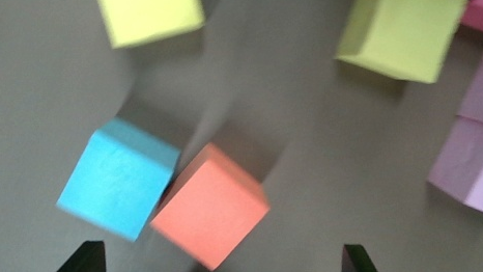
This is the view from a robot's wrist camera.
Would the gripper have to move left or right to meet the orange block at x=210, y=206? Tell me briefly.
To grasp the orange block at x=210, y=206, the jaws have to slide left.
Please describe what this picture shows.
The picture shows several blocks in blue, coral, yellow-green, purple and pink scattered on a flat surface, with dark gripper tips visible at the bottom edge.
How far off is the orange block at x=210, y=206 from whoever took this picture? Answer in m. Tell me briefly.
From the lens, the orange block at x=210, y=206 is about 0.289 meters away.
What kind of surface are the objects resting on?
The objects are resting on a plain, dark grey surface.
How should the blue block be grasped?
Gently, by two opposite sides.
